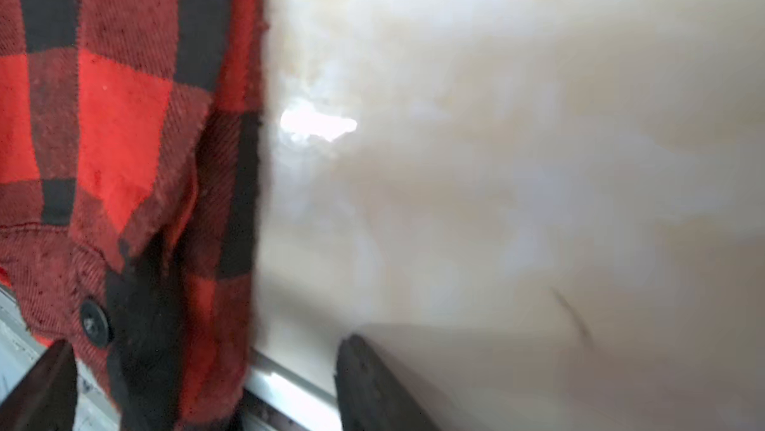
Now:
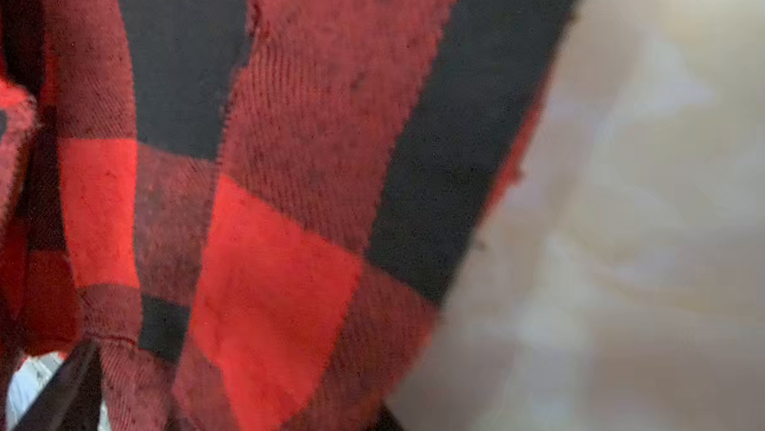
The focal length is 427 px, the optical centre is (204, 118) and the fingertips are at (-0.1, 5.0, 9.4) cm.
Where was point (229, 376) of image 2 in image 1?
[106, 197]
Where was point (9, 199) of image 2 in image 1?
out of view
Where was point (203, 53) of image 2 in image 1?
out of view
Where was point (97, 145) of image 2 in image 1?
out of view
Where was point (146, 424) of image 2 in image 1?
[52, 284]
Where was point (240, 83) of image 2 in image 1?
out of view
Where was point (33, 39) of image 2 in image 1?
out of view
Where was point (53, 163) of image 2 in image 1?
out of view
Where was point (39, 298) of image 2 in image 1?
out of view
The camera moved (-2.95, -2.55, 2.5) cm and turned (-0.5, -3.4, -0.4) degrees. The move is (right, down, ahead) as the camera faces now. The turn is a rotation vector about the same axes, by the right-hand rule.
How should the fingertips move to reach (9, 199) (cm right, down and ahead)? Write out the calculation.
Match in image 1: out of view, so can't triangulate
Depth ≈ 10.9 cm
Right of the camera ≈ -5.0 cm
Down from the camera ≈ 1.9 cm
From the fingertips = (right, down, depth) - fingertips = (-5.0, 1.9, 10.9) - (-0.1, 5.0, 9.4) = (-4.9, -3.1, 1.5) cm
Between the fingers? no
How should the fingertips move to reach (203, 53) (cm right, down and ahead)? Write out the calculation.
Match in image 1: out of view, so can't triangulate
Depth ≈ 8.1 cm
Right of the camera = (x - centre x) · depth / focal length = (203 - 204) · 8.1 / 427 = 0.0 cm
Down from the camera = (y - centre y) · depth / focal length = (53 - 118) · 8.1 / 427 = -1.2 cm
From the fingertips = (right, down, depth) - fingertips = (0.0, -1.2, 8.1) - (-0.1, 5.0, 9.4) = (0.1, -6.2, -1.3) cm
Between the fingers? no
